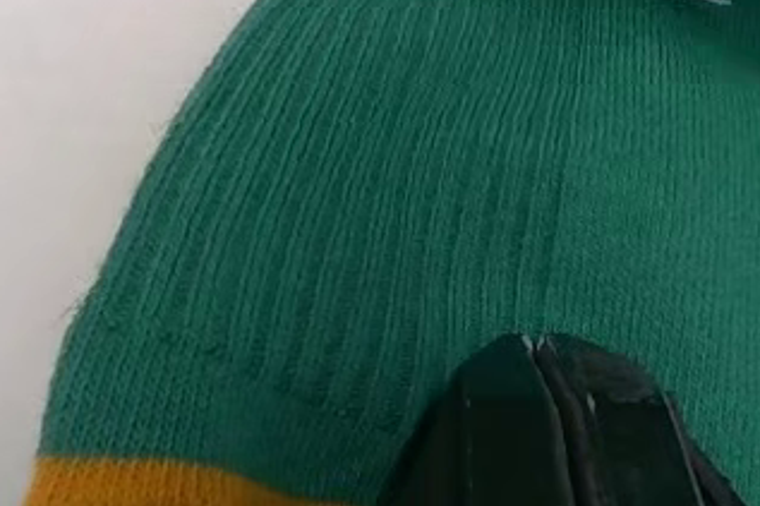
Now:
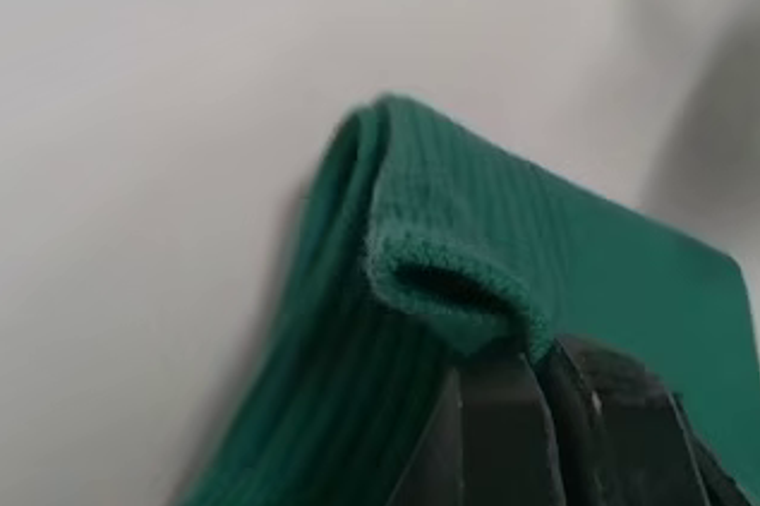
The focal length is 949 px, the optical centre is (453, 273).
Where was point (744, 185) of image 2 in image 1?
out of view
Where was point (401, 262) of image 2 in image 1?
moved
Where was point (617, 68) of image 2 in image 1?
out of view
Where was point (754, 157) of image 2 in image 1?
out of view
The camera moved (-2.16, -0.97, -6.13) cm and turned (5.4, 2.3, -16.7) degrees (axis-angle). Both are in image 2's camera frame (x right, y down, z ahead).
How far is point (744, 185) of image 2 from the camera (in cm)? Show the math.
Same point in image 1: out of view, so can't triangulate
Estimated depth ≈ 22.1 cm
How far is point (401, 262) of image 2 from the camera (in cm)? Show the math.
Same point in image 1: it moved, so can't triangulate
Estimated depth ≈ 9.0 cm
